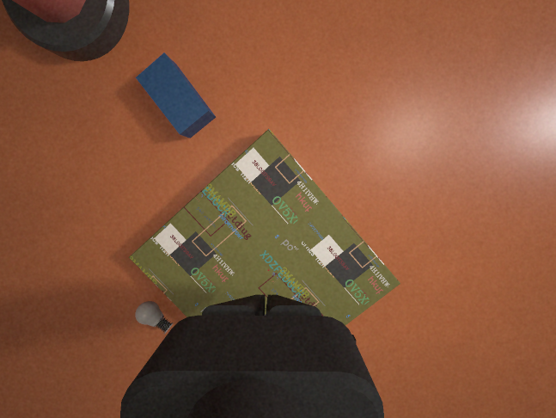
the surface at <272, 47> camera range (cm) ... 20.4
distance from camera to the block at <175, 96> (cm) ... 19.1
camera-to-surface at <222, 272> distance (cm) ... 21.0
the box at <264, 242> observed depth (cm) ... 20.5
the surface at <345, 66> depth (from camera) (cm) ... 20.4
